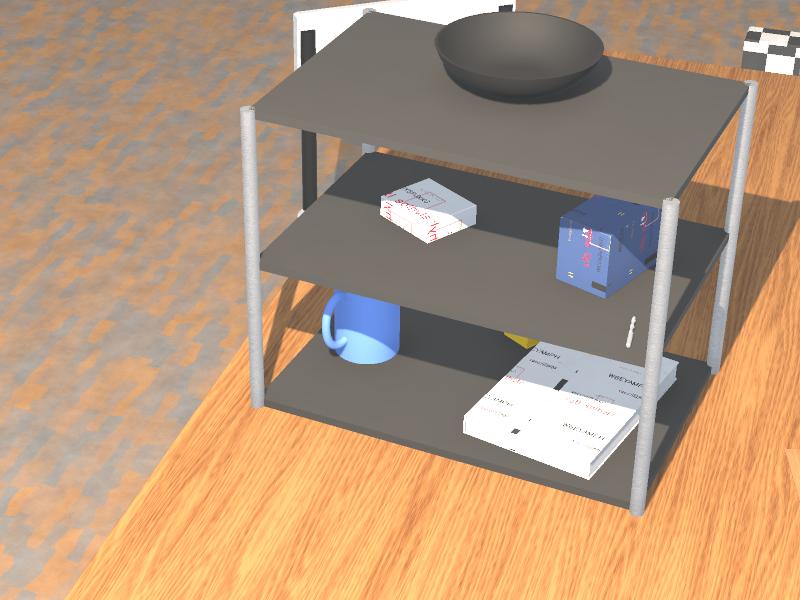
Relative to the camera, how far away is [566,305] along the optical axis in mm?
1862

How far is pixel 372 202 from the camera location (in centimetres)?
205.1

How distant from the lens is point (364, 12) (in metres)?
2.06

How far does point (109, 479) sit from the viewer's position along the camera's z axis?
328.8cm

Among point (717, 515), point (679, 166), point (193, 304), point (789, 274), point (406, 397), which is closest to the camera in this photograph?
point (679, 166)

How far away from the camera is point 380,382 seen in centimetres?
206.0

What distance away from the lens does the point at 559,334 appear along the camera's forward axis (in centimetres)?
181.3

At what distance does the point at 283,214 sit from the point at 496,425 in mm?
2289

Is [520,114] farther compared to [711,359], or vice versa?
[711,359]

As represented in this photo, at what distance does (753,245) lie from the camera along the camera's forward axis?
237.3 cm

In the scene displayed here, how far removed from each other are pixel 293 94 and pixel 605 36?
133.36 inches

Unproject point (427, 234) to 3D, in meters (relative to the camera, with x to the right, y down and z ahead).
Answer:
(0.031, -0.074, 1.963)

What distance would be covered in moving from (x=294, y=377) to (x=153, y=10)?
337.8 centimetres

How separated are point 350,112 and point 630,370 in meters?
0.48

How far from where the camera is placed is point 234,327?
12.292ft

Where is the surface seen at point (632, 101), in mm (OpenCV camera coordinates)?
(251, -214, 1864)

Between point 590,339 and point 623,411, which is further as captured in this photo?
point 623,411
